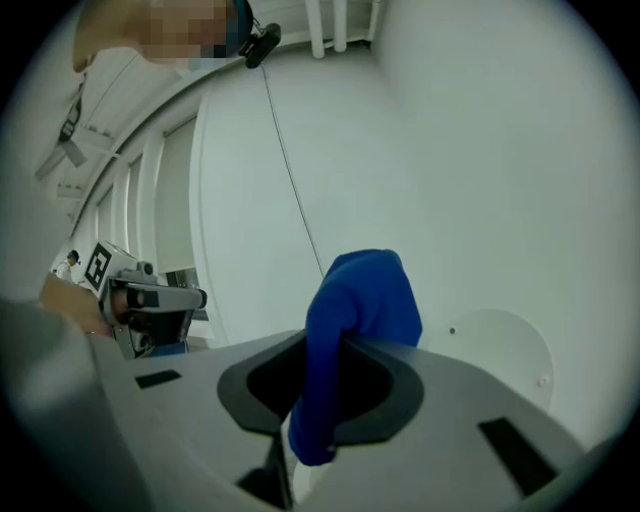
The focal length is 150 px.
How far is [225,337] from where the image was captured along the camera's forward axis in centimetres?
94.3

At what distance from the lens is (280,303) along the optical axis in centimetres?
89.3

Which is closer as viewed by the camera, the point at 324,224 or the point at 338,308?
the point at 338,308

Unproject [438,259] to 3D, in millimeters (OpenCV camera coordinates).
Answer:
(650, 18, 719)

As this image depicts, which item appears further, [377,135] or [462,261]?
[377,135]

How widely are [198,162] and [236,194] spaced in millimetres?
476

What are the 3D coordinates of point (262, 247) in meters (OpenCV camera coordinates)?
(-0.340, -0.047, 0.867)

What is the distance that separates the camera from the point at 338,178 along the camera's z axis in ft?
2.59

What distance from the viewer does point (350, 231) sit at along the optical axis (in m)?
0.81

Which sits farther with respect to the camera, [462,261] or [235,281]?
[235,281]

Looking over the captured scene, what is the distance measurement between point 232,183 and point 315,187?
1.769 ft

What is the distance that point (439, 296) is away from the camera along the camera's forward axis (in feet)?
2.29

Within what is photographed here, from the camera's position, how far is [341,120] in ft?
2.46

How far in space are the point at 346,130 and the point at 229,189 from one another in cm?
80.7

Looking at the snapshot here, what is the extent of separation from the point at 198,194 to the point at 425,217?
4.805 ft

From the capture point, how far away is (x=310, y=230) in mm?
829

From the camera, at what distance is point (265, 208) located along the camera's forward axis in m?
0.84
